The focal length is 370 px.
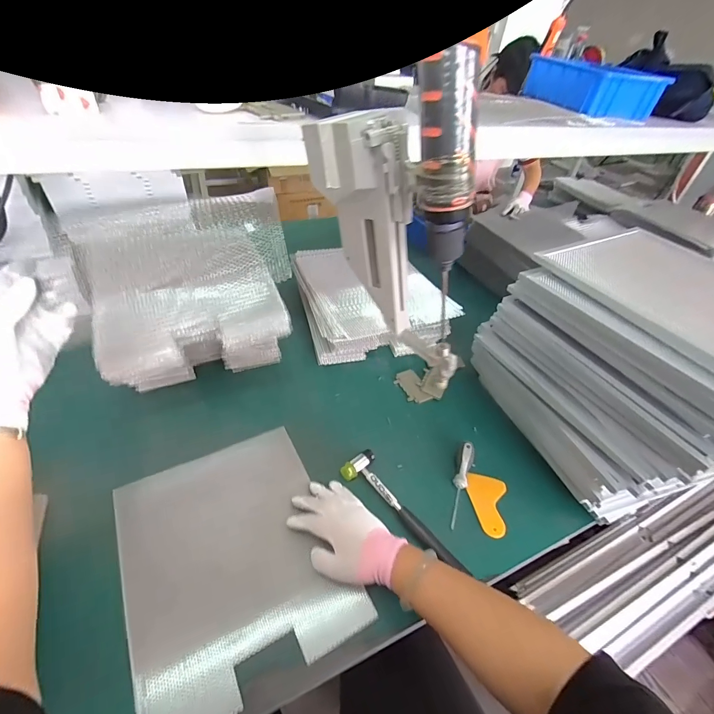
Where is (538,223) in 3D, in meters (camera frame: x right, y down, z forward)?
(0.600, -0.443, 1.210)

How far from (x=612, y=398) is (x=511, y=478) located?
0.246 metres

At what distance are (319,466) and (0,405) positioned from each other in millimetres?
499

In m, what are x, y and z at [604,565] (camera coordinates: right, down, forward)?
(0.543, 0.456, 0.802)

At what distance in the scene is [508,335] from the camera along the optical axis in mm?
621

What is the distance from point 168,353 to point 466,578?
1.629 ft

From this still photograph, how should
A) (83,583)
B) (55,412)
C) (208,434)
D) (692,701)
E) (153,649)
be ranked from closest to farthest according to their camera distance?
(153,649) < (83,583) < (55,412) < (208,434) < (692,701)

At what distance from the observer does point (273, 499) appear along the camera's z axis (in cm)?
55.7

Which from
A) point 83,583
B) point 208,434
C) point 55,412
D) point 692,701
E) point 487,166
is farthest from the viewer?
point 487,166

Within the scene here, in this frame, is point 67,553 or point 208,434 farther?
point 208,434

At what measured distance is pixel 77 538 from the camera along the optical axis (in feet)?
1.747

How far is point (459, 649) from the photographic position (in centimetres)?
39.4

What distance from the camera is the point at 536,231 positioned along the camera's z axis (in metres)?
1.214

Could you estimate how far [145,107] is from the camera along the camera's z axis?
45.0 cm

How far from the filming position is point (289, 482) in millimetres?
576

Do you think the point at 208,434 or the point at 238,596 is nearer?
the point at 238,596

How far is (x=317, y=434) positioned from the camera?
738 mm

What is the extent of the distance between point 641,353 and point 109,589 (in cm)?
77.7

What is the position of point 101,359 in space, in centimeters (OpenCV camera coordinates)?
(-37.3, 0.4, 53.5)

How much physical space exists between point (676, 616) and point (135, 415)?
1.088 metres

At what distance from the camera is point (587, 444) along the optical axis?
530mm

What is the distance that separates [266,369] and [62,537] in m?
0.411
